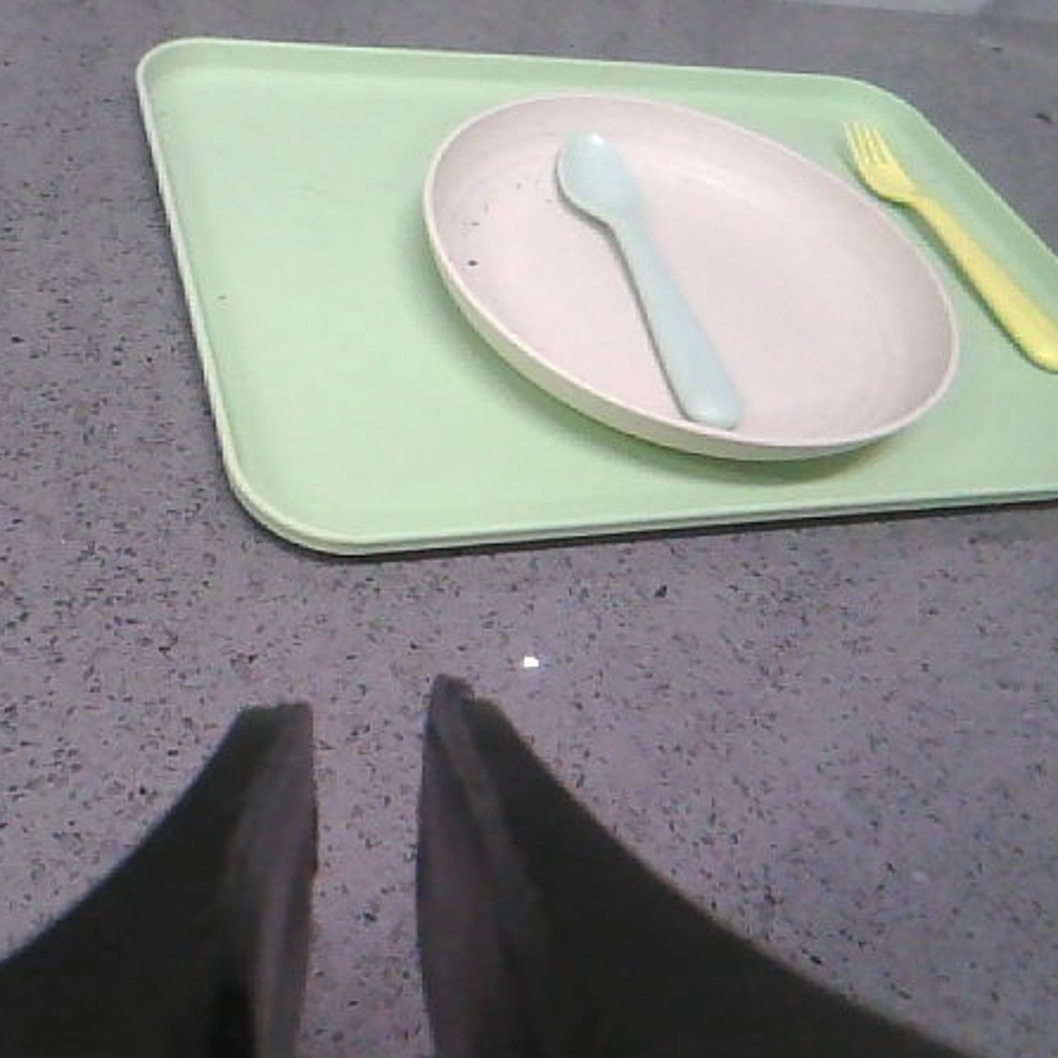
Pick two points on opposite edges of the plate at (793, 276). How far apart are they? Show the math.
Real size ~ 19.2 cm
Edges: (426, 190), (952, 374)
Size in pixels = sqrt((952 - 426)**2 + (374 - 190)**2) = 557 px
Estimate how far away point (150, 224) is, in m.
0.41
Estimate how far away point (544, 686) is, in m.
0.32
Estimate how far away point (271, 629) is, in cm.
31.2
